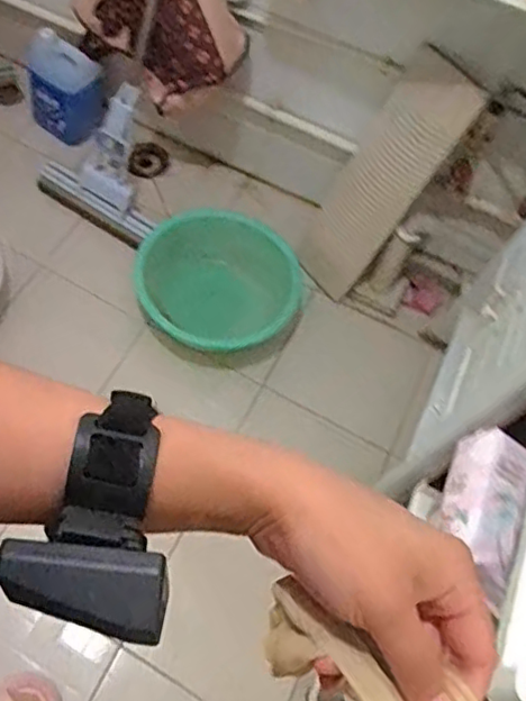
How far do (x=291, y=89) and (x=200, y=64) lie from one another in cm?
22.6

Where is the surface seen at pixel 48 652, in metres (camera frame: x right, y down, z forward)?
(-0.376, 0.521, 1.170)

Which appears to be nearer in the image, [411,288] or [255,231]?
[255,231]

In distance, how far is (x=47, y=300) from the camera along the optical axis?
137.2 cm

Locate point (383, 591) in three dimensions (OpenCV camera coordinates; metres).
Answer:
(0.043, 0.088, 0.268)

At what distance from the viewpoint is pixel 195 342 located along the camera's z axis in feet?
4.703

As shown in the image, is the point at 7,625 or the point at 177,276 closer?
the point at 7,625

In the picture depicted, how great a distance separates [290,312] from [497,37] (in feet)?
2.018

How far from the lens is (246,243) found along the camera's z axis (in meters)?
1.417

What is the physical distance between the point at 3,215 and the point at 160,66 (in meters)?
0.534

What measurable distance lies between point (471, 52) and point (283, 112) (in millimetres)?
393

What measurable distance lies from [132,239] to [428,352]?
2.253ft

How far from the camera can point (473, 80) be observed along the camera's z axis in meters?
1.151

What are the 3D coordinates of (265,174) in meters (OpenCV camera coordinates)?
(0.003, -0.410, 1.531)

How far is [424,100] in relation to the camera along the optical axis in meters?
1.217

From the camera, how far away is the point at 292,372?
161.1cm

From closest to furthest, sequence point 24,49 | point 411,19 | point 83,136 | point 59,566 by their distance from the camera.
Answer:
point 59,566
point 411,19
point 24,49
point 83,136

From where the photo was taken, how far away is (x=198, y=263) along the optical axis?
1.426 m

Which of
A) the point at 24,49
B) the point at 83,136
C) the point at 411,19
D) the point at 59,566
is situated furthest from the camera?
the point at 83,136

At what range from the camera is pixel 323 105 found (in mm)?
1344

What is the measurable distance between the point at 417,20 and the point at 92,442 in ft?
3.512

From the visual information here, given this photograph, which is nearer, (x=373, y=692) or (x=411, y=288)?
(x=373, y=692)

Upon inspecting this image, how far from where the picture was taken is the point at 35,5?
1257 mm
